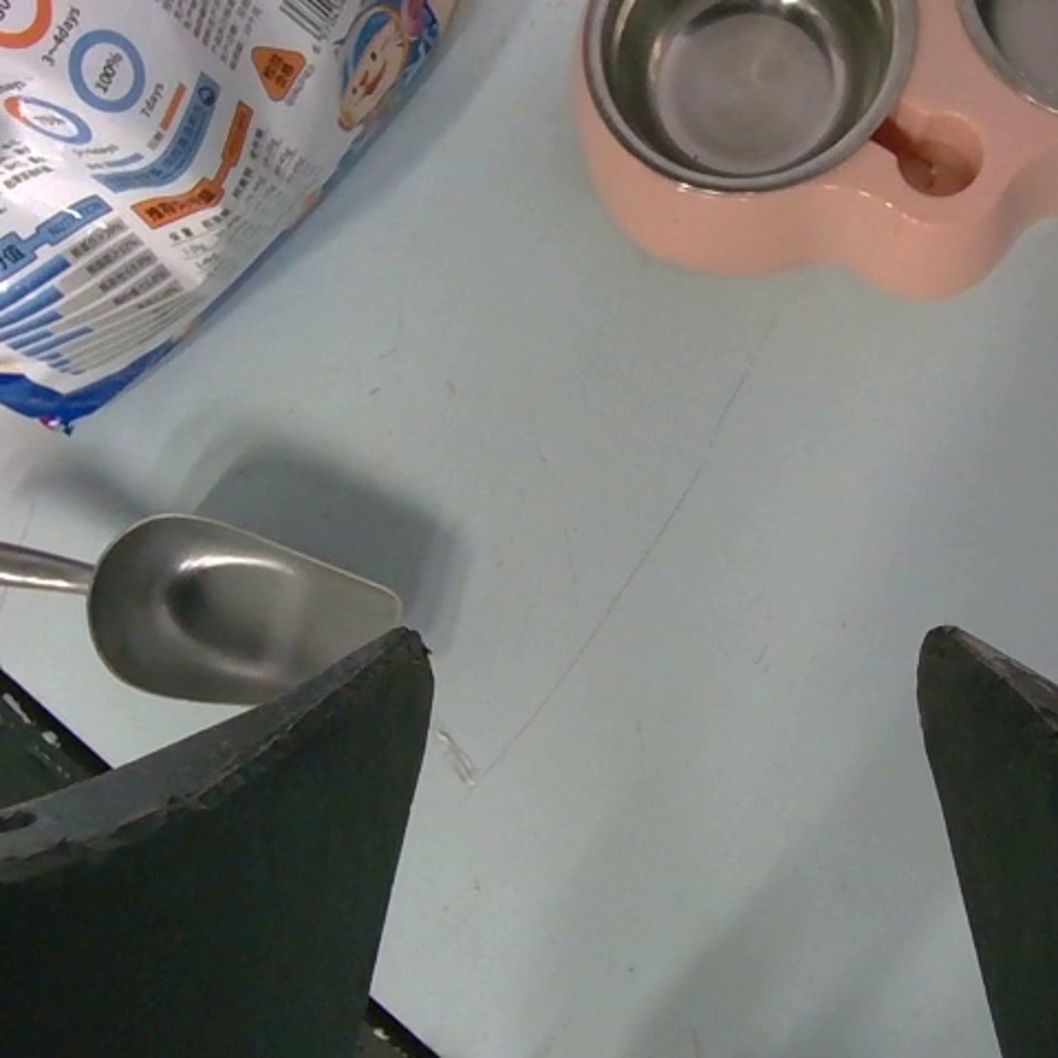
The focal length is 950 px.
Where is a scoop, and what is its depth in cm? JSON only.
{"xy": [228, 616], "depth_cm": 44.0}
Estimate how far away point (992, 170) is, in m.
0.370
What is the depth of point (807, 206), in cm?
38.7
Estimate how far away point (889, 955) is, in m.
0.406
